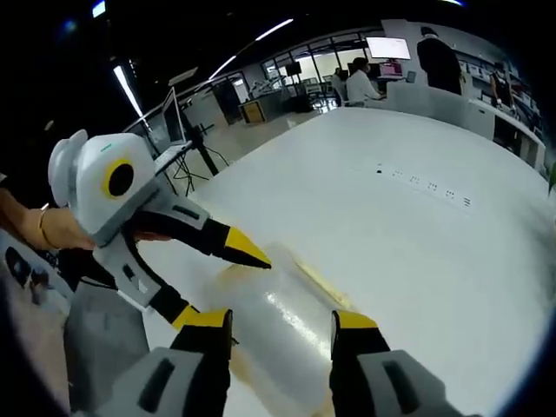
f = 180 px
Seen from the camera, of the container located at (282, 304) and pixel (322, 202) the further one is pixel (322, 202).
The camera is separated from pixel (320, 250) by 26.4 centimetres.
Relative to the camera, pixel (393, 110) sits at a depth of 65.6 centimetres.
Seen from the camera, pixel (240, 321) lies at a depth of 22.2 centimetres.
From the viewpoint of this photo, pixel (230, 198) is 46.0 centimetres away.
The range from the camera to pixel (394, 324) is 15.4 centimetres.
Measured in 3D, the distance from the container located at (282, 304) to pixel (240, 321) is 6.5 centimetres.
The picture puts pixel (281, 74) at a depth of 395.1 centimetres.
